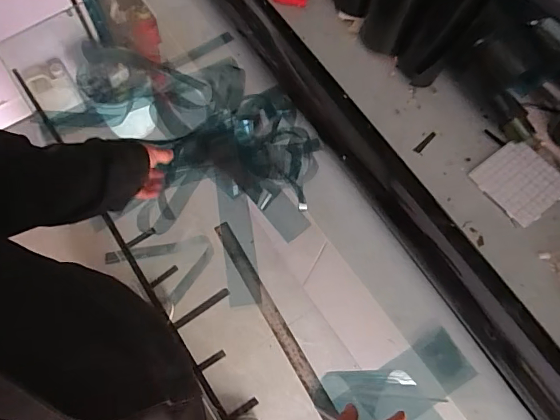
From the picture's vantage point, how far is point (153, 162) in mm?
729

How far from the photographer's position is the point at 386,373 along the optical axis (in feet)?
2.340

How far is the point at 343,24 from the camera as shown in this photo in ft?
3.462

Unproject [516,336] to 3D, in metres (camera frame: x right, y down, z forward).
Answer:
(0.404, 0.217, 0.752)

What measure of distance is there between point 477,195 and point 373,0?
19.47 inches

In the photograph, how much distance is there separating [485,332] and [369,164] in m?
0.382

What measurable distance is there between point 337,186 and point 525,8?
1.929ft

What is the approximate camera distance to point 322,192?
92.1 cm

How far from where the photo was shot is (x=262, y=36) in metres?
0.998

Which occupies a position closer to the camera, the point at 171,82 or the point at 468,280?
the point at 468,280

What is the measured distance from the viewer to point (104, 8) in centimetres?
144.8

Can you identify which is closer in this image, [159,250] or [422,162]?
[422,162]

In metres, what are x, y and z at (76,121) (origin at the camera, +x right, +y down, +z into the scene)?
(-0.456, -0.197, 0.935)

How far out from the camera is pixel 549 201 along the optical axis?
0.889m

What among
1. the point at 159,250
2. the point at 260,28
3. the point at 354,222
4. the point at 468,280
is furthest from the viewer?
the point at 159,250

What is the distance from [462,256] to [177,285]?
1.026m

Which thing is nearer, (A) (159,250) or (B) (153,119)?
(B) (153,119)

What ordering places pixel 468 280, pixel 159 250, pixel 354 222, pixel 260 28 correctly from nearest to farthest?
pixel 468 280
pixel 354 222
pixel 260 28
pixel 159 250

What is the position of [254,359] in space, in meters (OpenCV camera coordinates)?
(-0.091, 0.517, 1.463)

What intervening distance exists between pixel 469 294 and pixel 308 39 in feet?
2.199

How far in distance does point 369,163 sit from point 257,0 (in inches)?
18.48

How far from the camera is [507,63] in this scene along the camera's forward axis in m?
0.941

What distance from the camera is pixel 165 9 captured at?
112.4 cm
